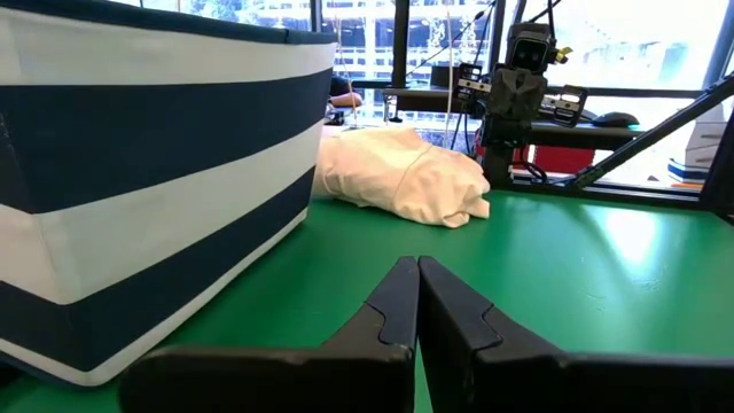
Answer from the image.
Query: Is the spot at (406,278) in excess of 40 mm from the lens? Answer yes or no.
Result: yes
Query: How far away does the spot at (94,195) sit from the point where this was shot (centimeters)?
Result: The depth is 21 cm.
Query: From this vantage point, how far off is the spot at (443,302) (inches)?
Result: Somewhere near 3 in.
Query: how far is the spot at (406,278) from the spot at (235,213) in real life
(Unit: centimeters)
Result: ~30 cm
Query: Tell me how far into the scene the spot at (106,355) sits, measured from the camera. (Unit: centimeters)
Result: 25 cm or so.
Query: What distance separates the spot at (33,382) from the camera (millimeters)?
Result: 284 mm or so.
